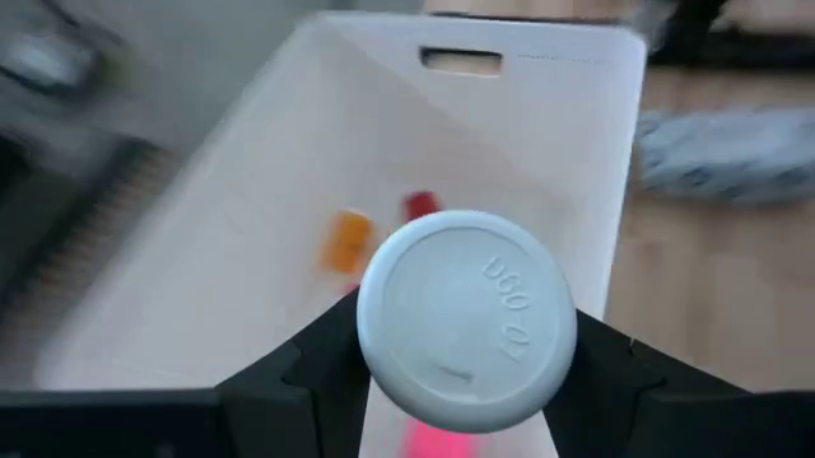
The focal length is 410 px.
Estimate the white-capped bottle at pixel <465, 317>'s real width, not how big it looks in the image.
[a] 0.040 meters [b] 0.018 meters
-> [a] 0.040 meters
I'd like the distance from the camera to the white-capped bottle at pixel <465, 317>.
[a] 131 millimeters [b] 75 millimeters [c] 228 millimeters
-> [b] 75 millimeters
